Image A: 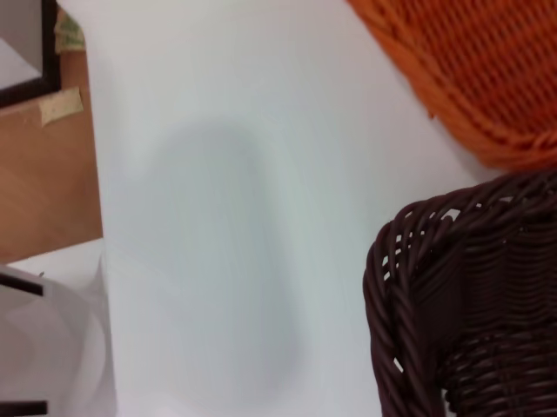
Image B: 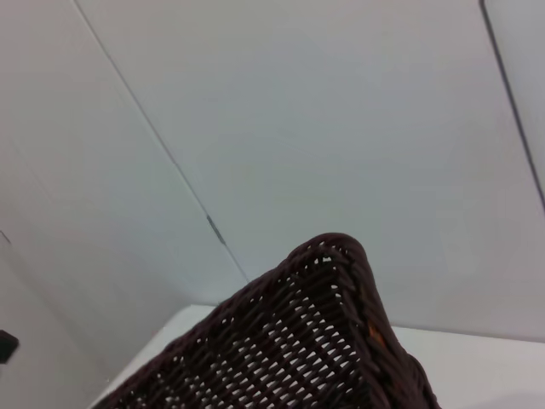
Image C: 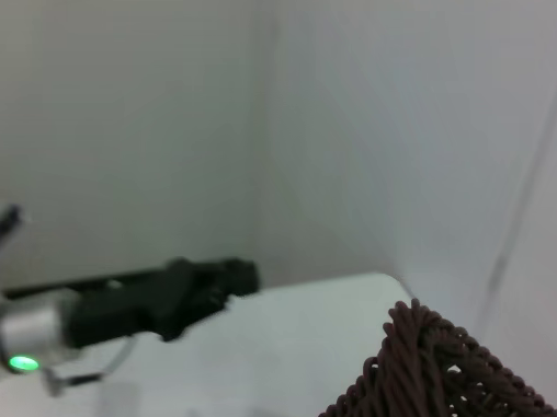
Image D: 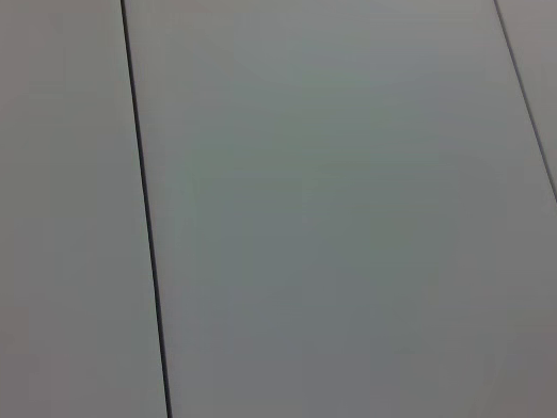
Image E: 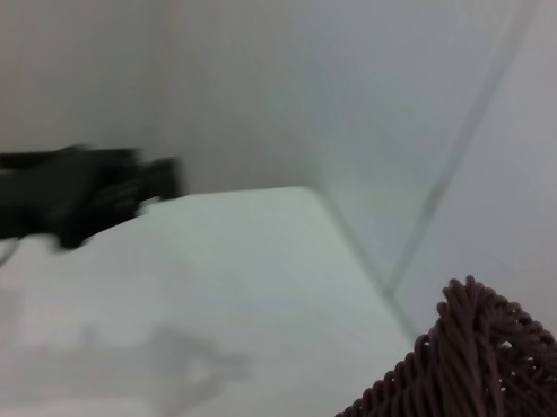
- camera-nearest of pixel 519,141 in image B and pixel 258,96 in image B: Pixel 519,141 in image B
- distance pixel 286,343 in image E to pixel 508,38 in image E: 33.8 cm
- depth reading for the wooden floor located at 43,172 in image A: 128.0 cm
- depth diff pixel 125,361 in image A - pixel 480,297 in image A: 5.5 cm
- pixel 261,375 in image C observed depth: 72.3 cm
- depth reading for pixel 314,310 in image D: 51.9 cm
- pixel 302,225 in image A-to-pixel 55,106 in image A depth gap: 102.3 cm
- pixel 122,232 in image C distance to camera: 165.7 cm
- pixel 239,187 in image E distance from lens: 108.1 cm
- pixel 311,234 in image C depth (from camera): 119.5 cm
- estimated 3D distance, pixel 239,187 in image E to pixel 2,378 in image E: 56.7 cm
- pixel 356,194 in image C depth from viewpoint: 97.8 cm
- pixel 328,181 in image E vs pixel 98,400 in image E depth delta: 24.5 cm
